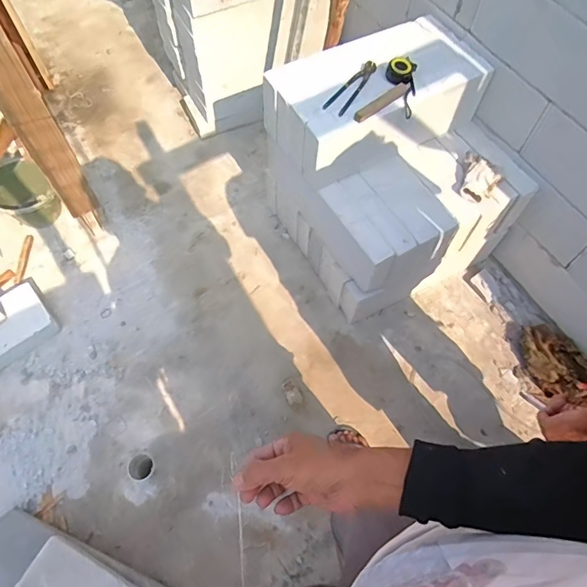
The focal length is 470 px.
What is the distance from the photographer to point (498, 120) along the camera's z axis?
136.8 centimetres

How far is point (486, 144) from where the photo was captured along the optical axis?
142.5cm

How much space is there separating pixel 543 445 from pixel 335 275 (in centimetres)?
116.2

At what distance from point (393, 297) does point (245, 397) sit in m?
0.570

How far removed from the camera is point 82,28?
82.76 inches

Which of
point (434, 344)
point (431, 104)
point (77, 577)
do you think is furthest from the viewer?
point (434, 344)

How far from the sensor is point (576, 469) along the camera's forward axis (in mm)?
415

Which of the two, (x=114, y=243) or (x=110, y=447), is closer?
(x=110, y=447)

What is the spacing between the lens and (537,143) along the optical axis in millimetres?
1307

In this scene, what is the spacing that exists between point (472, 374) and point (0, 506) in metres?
1.463

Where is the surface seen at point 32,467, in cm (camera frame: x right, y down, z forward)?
(-76.3, 50.9, 137.5)

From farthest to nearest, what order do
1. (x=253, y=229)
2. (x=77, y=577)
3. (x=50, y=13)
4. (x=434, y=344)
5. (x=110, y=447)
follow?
(x=50, y=13) > (x=253, y=229) > (x=434, y=344) > (x=110, y=447) > (x=77, y=577)

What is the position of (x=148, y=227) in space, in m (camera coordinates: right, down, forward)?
(-0.534, -0.244, 1.733)

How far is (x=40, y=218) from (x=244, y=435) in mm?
1043

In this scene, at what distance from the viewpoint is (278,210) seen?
5.529ft

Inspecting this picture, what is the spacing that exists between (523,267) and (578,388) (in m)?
0.411

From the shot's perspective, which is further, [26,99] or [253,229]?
[253,229]

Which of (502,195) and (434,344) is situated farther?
(434,344)

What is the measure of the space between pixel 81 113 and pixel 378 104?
1371mm

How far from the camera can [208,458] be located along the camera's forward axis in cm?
141.1

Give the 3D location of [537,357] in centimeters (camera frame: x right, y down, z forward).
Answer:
(77.2, 20.4, 148.7)

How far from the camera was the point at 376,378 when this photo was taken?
150.7 cm

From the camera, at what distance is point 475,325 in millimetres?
1607
